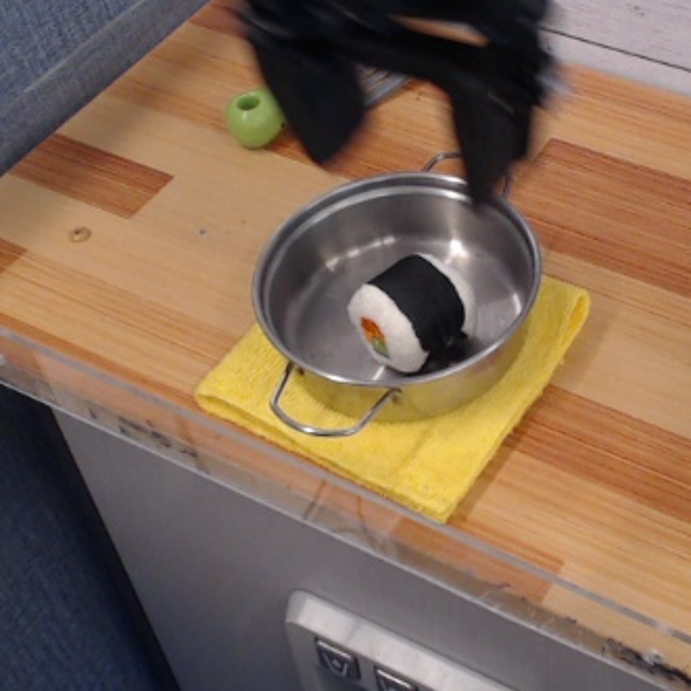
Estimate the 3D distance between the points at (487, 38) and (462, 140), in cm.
3.0
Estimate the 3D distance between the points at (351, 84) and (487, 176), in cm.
6.5
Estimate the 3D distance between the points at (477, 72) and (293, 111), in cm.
7.2
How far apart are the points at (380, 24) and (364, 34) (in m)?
0.005
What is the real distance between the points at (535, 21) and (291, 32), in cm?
7.9
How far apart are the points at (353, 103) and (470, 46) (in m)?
0.08
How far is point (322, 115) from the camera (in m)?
0.37
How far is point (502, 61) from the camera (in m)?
0.32
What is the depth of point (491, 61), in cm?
31.6
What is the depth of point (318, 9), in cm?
34.5
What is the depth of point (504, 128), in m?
0.33
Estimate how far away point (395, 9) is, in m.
0.31
